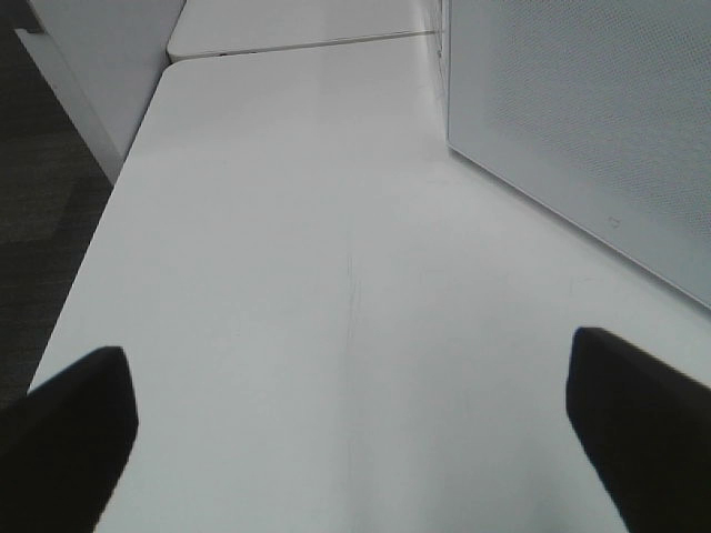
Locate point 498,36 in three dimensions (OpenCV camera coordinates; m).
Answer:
(0.106, -0.152, 0.406)

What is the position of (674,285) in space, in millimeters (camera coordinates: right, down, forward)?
(236, 32, 407)

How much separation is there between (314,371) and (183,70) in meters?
0.49

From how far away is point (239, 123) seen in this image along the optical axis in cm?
62.8

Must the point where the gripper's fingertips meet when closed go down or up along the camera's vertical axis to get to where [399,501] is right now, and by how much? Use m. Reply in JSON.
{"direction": "down", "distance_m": 0.130}

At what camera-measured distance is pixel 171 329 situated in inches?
17.83

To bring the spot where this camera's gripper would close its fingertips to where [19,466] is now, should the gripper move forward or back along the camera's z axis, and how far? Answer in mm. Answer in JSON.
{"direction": "back", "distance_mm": 39}

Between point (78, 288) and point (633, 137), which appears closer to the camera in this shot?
point (633, 137)

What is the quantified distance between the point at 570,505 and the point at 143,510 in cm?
26.8

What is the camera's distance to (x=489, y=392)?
0.38 metres

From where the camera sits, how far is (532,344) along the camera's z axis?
15.85 inches

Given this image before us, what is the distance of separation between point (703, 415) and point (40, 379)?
0.47m

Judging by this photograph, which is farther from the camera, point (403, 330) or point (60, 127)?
point (60, 127)

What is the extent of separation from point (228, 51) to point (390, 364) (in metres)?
0.52

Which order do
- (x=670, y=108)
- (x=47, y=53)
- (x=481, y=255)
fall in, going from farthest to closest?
(x=47, y=53) > (x=481, y=255) > (x=670, y=108)

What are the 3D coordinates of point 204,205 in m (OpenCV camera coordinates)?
(-0.148, -0.036, 0.545)

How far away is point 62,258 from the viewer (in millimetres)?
1559

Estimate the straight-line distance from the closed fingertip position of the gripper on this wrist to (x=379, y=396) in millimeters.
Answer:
282

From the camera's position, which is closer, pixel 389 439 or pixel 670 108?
pixel 670 108

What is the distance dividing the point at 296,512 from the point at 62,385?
28.9cm

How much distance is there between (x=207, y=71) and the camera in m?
0.71

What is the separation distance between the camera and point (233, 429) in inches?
15.33

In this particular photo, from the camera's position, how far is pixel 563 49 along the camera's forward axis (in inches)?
14.34

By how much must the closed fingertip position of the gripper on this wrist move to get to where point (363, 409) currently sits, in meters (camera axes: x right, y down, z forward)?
(0.007, 0.086, 0.265)

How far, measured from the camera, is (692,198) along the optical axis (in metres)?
0.35

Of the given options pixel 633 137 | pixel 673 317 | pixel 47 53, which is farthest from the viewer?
pixel 47 53

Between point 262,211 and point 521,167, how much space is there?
242mm
